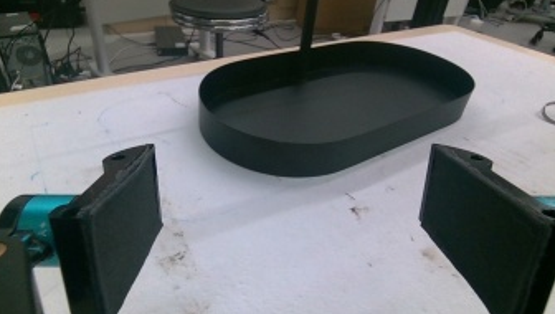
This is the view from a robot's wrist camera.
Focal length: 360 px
Prompt: Of the spot at [469, 258] and the spot at [101, 27], which one is farther from the camera?
Response: the spot at [101, 27]

Prompt: Of the spot at [222, 88] and the spot at [466, 222], which one is farther from the camera?
Response: the spot at [222, 88]

Prompt: Of the spot at [354, 240] and the spot at [342, 7], which one is farther from the camera?
Response: the spot at [342, 7]

Prompt: Say the depth of the spot at [116, 146].
Response: 27.8 cm

